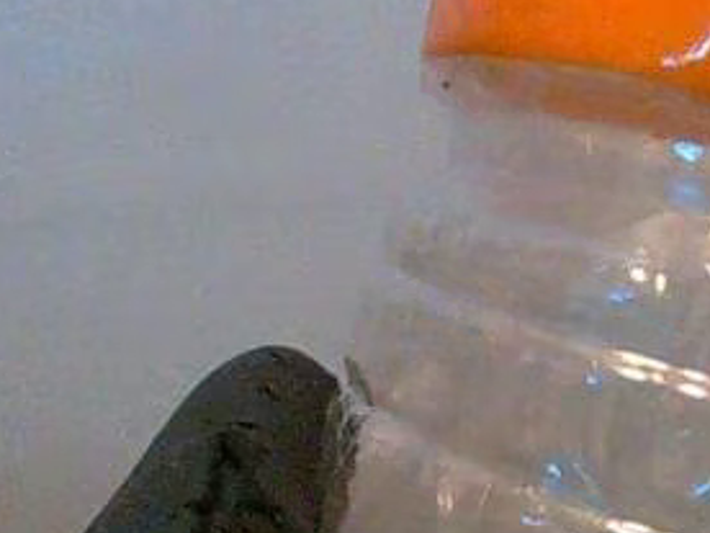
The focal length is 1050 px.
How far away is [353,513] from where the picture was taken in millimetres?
81

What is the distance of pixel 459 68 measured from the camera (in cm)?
7.7

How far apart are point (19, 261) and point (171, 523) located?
35.0cm

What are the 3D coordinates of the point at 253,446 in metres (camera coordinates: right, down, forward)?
(-0.007, 0.013, 0.079)

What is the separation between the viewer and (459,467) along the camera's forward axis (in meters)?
0.076

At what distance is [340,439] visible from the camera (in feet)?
0.275

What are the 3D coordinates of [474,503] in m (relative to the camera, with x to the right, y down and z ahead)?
(0.009, 0.017, 0.075)

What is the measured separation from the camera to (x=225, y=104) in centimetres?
35.0

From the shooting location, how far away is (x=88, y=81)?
0.354m

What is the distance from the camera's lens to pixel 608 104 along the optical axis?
6.7cm

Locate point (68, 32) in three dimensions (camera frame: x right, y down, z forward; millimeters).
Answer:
(-87, -72, 344)

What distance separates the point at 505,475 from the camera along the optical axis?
7.4 centimetres

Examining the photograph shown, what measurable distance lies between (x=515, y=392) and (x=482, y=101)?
0.021 metres

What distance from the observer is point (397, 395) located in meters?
0.081
